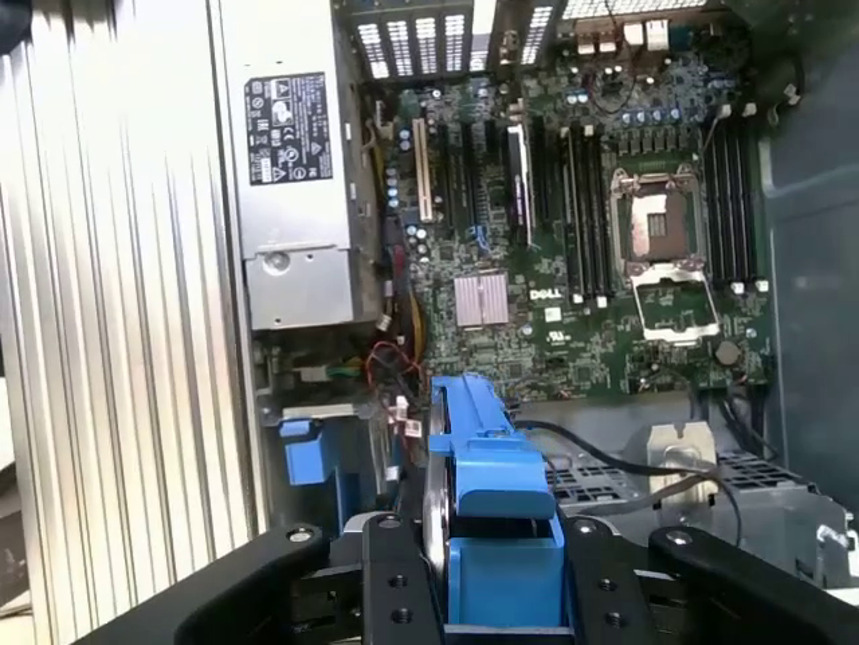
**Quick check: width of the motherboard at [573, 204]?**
30.6 centimeters

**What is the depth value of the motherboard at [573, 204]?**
45.4 centimeters

